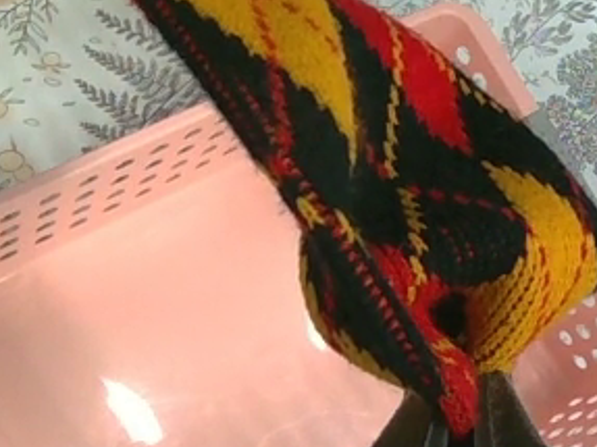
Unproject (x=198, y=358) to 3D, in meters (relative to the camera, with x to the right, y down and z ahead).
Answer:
(-0.042, 0.061, 0.412)

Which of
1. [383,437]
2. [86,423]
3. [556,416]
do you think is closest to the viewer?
[383,437]

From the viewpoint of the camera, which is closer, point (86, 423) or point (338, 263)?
point (338, 263)

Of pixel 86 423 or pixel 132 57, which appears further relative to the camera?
pixel 132 57

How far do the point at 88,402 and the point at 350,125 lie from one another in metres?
0.299

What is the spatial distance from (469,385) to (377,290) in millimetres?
23

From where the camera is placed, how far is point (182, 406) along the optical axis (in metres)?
0.404

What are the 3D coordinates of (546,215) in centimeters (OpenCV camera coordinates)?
(3.8, -0.1, 13.4)

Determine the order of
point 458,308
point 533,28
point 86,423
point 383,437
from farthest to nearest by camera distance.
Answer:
point 533,28 → point 86,423 → point 458,308 → point 383,437

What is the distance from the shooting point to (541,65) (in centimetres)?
52.9

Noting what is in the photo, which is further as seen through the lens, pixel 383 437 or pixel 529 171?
pixel 529 171

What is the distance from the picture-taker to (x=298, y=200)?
11.2 centimetres

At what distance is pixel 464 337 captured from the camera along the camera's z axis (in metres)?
0.132

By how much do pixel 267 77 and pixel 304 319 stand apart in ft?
1.064

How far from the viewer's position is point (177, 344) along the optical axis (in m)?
0.412

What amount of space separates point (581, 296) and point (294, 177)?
57 millimetres

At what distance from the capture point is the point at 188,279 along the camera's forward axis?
1.384 feet

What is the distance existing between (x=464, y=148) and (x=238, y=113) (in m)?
0.046

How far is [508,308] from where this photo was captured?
129 mm

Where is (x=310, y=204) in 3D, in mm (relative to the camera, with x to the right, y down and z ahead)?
(2, -2, 112)

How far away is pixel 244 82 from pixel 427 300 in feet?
0.124

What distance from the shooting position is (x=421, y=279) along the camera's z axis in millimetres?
122

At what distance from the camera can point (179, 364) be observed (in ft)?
1.345
